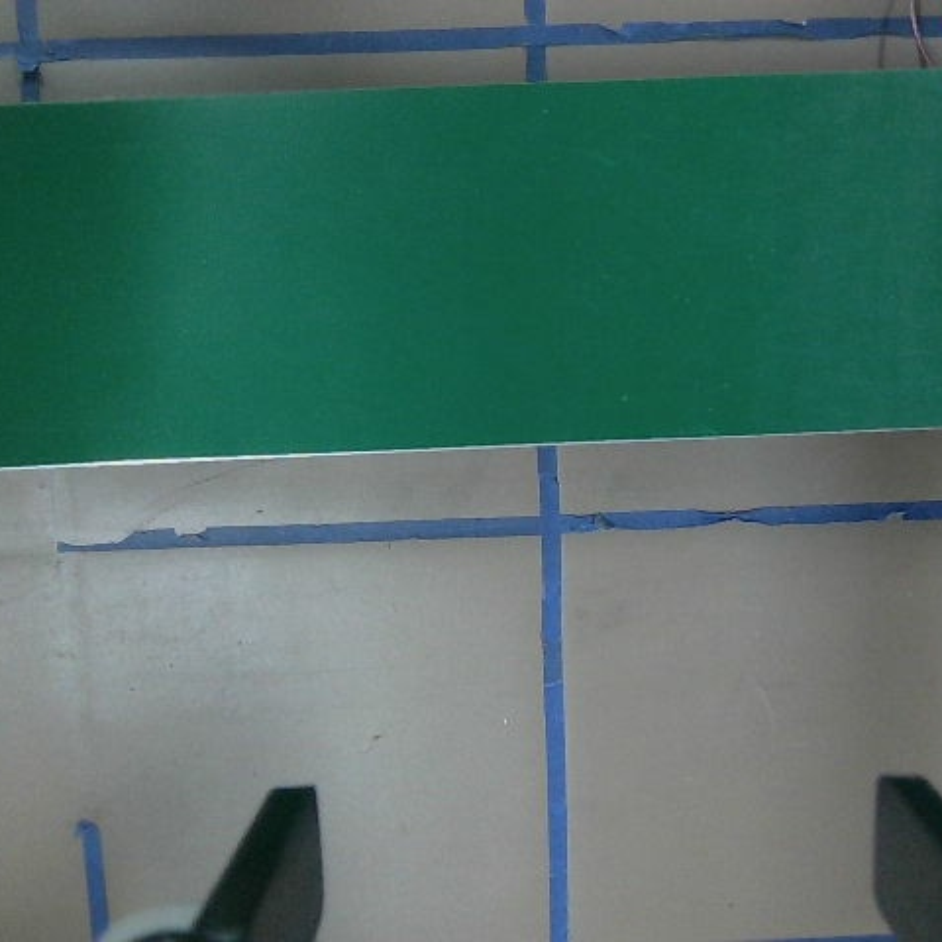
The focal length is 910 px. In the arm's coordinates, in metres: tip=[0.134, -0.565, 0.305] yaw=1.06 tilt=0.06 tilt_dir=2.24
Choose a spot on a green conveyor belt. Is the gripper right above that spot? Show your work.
Green conveyor belt: pixel (901, 250)
Where the gripper would land: (535, 551)
Error right in the image ≈ 0.157 m
Error up in the image ≈ 0.136 m
Image right, in the arm's axes = (cos(yaw), sin(yaw)) = (cos(1.06), sin(1.06)) = (0.489, 0.872)
Image up, in the arm's axes = (-sin(yaw), cos(yaw)) = (-0.872, 0.489)
Move = error right × image right + error up × image up = 0.157 × (0.489, 0.872) + 0.136 × (-0.872, 0.489) = (-0.042, 0.203) m
New position = tip + move = (0.134, -0.565) + (-0.042, 0.203) = (0.092, -0.362) m
Length of the move = √((-0.042)² + 0.203²) = 0.207 m
Lined up (within 0.02 m)? 0.207 ≥ 0.02, so no
